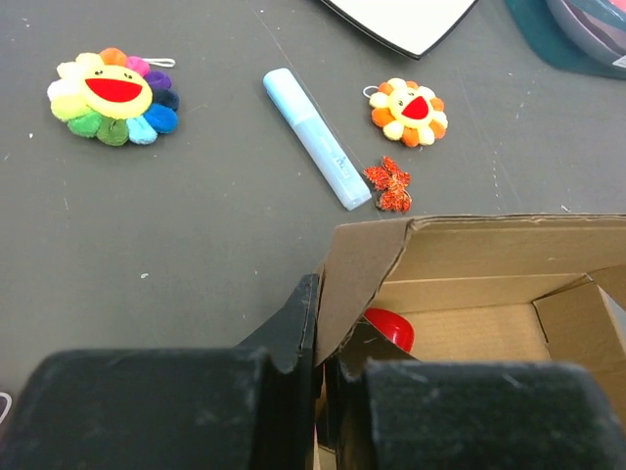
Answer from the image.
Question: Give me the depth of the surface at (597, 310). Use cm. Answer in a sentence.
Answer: The z-distance from the camera to the surface at (597, 310) is 23.8 cm.

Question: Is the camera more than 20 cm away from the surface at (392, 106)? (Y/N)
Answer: Y.

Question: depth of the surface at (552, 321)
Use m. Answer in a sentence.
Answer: Measured from the camera, the surface at (552, 321) is 0.267 m away.

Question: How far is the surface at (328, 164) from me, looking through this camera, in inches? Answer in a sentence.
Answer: In this image, the depth of the surface at (328, 164) is roughly 10.6 in.

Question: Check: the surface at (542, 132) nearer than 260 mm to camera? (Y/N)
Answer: N.

